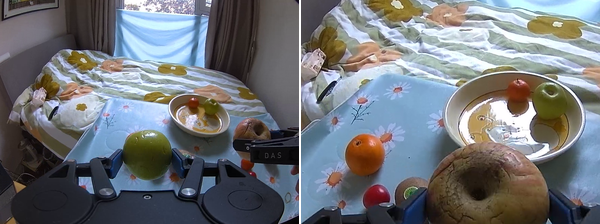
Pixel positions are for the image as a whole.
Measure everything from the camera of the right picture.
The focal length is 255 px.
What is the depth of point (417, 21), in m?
1.18
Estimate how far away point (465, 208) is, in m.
0.11
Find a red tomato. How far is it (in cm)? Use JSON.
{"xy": [376, 195], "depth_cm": 26.7}
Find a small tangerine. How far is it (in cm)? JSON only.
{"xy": [518, 90], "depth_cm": 39.0}
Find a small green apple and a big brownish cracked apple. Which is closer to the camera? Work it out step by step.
Small green apple: pixel (550, 100), depth ≈ 33.7 cm
Big brownish cracked apple: pixel (487, 205), depth ≈ 11.0 cm
Comparison: 11.0 < 33.7
Closer to the camera: big brownish cracked apple
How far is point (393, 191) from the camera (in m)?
0.30
